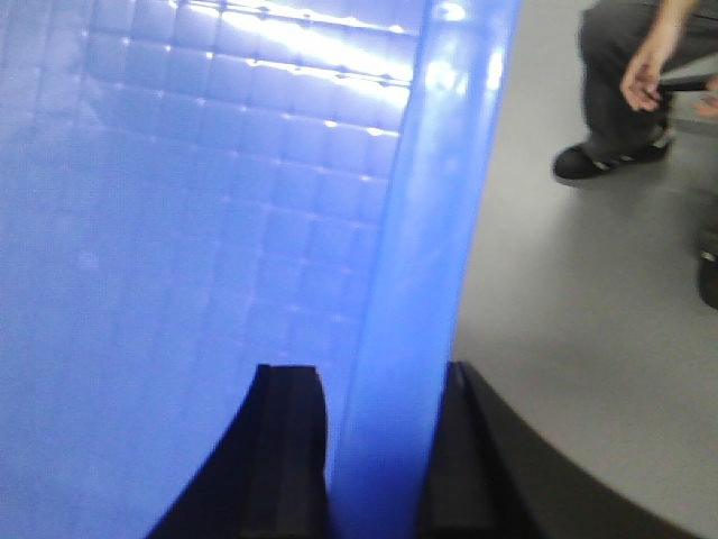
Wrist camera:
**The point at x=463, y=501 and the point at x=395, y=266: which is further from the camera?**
the point at x=395, y=266

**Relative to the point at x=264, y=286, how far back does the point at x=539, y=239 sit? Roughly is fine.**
38 inches

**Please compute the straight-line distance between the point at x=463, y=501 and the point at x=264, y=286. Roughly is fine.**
7 inches

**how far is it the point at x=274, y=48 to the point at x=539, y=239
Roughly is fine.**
42 inches

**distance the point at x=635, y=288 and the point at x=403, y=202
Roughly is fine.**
49 inches

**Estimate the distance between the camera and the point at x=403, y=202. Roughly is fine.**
4 inches

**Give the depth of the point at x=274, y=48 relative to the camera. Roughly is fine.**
10 inches

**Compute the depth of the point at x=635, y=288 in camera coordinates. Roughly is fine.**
47 inches

